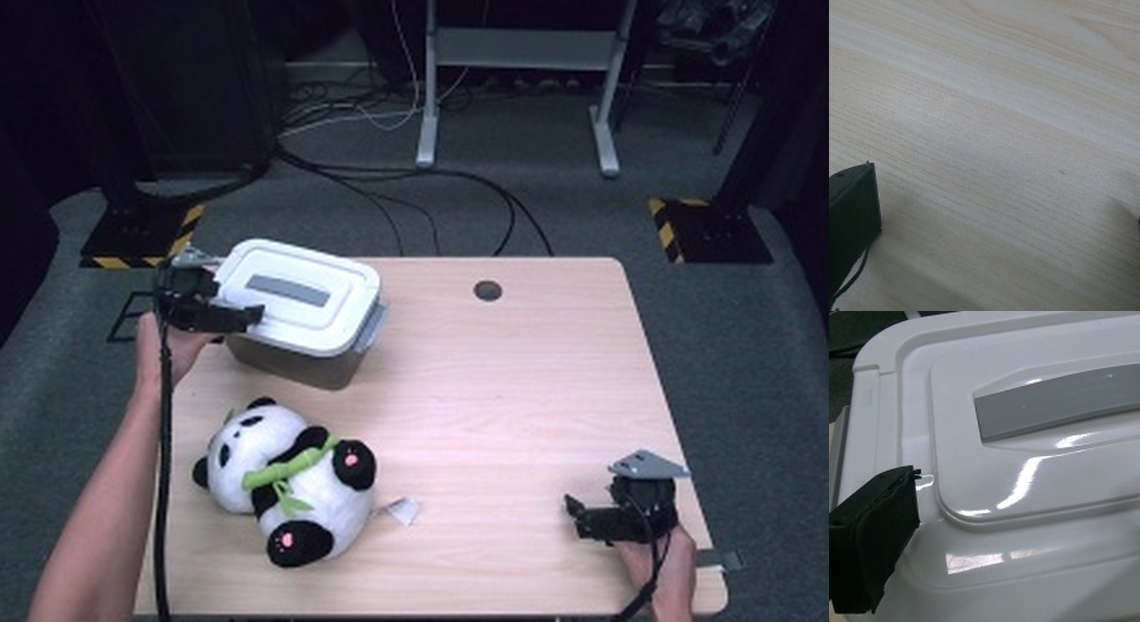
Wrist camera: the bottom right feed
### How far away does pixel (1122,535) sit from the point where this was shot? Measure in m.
0.095 m.

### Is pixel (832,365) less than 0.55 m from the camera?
No.

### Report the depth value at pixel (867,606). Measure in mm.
69 mm.

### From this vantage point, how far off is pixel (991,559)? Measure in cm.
9.7 cm.

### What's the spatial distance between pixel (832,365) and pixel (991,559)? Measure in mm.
1523 mm.

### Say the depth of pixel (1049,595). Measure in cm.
8.6 cm.

